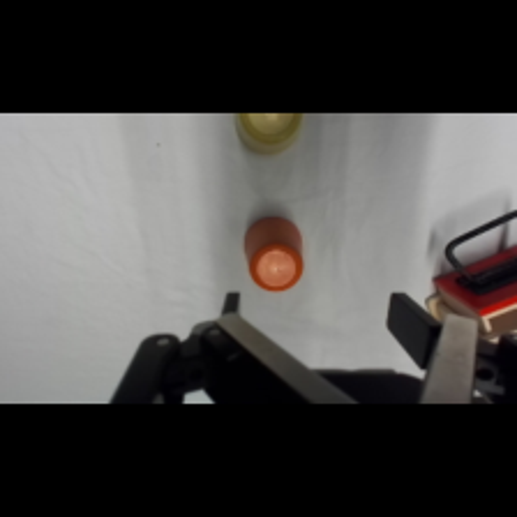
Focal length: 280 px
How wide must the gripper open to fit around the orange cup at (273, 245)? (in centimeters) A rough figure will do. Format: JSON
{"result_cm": 6}
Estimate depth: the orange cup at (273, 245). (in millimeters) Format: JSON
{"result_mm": 293}
